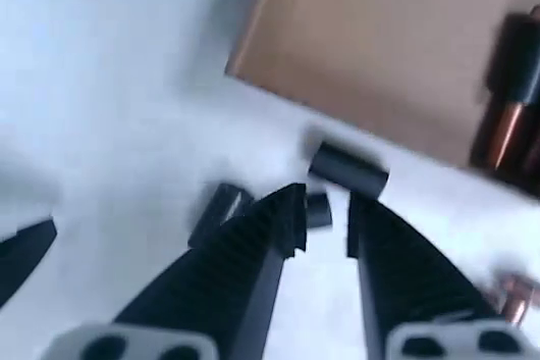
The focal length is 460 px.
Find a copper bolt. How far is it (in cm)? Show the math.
Position in the image: (526, 292)
Opposite edges: (521, 274), (523, 319)
Size in the image = sqrt((523 - 521)^2 + (319 - 274)^2) = 45 px
True size: about 1.9 cm
Distance from the camera = focal length * true size / size in the image = 460 * 1.9 / 45 = 19.4 cm
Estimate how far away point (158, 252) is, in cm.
22.1
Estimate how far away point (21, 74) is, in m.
0.22
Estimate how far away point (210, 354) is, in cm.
7.3
